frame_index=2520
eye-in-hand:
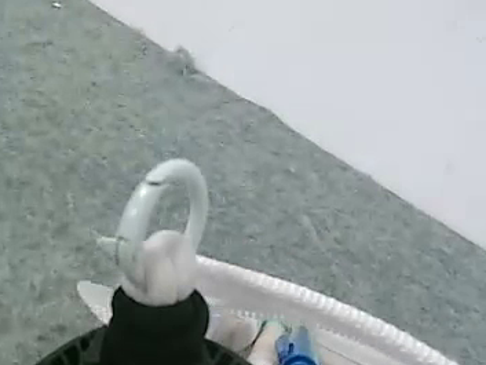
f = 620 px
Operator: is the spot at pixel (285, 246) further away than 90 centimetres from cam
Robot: No.
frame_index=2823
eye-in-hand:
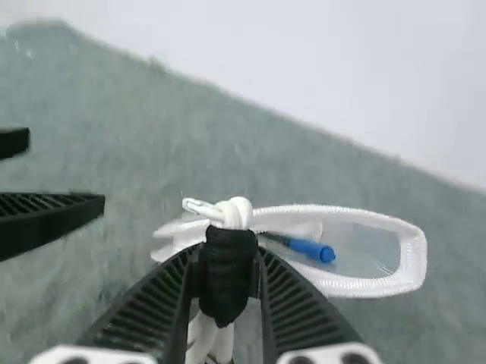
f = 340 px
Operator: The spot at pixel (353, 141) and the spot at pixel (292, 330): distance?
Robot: Around 44.4 centimetres.
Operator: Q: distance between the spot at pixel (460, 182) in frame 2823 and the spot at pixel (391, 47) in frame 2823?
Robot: Around 21.4 centimetres.
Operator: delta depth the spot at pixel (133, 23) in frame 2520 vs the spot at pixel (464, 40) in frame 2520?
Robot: Around 16.2 centimetres.
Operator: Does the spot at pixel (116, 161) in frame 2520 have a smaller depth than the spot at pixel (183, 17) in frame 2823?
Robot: Yes.
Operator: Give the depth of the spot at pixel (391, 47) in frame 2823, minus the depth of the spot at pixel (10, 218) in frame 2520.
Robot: 6.9 centimetres.
